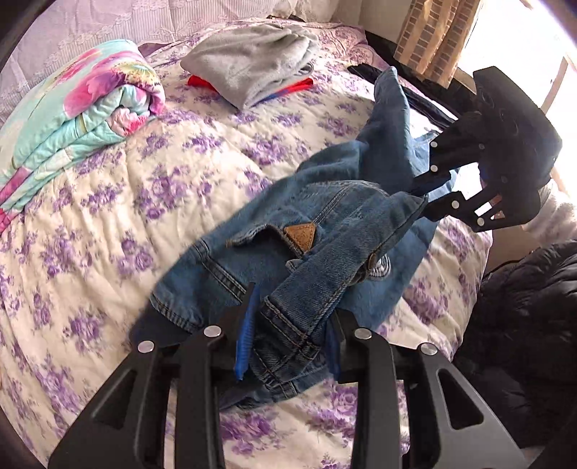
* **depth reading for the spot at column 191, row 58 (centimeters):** 29
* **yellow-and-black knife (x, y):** Not in view.
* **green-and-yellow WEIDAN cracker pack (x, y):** No green-and-yellow WEIDAN cracker pack in view.
